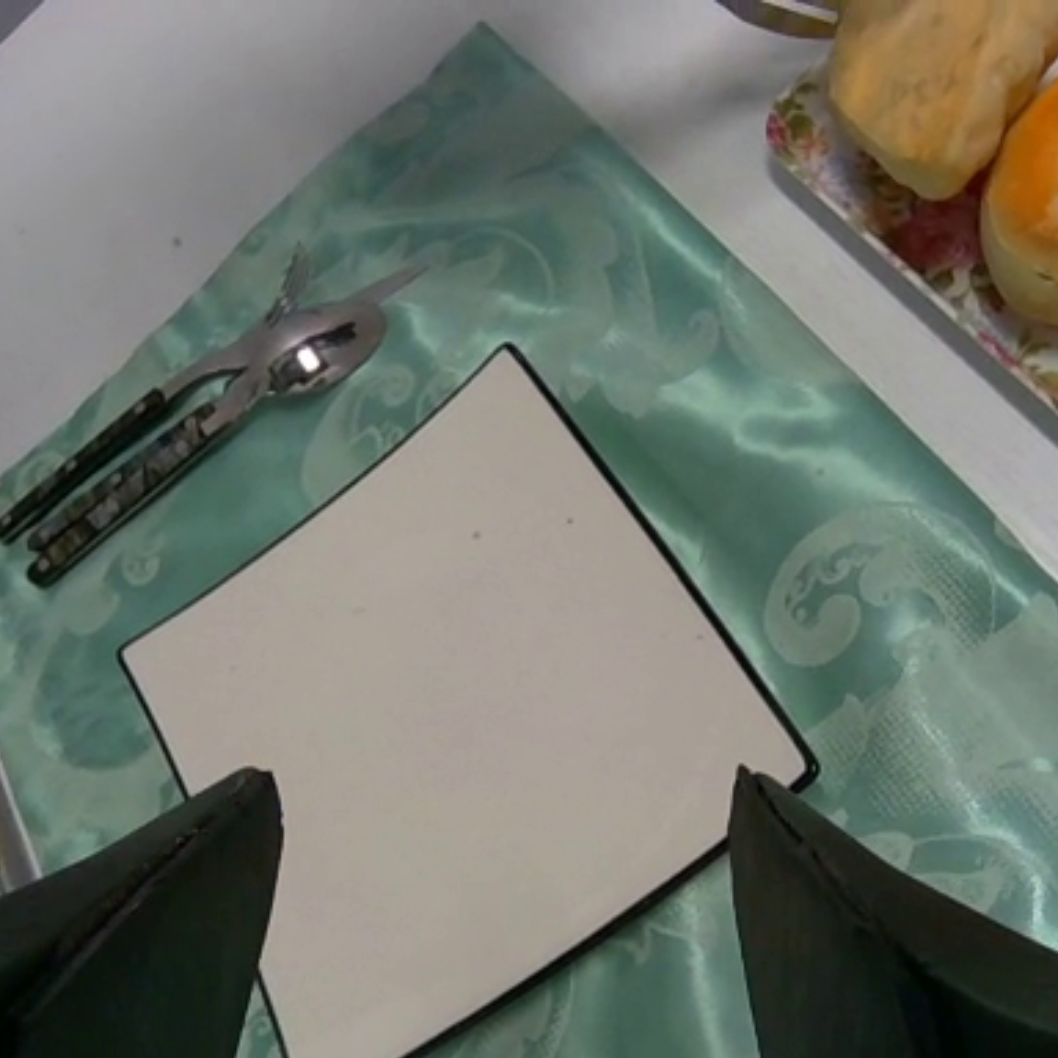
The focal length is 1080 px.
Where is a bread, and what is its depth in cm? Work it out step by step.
Location: (929, 75)
Opposite edges: (830, 99), (1026, 99)
Apparent size = 1026 - 830 = 196 px
Physical size ≈ 6.8 cm
Distance = focal length * physical size / apparent size = 1080 * 6.8 / 196 = 37.5 cm
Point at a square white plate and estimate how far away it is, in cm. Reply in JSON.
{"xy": [502, 717], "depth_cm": 39.9}
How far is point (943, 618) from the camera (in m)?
0.352
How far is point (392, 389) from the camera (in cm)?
47.0
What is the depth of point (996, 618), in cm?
34.5
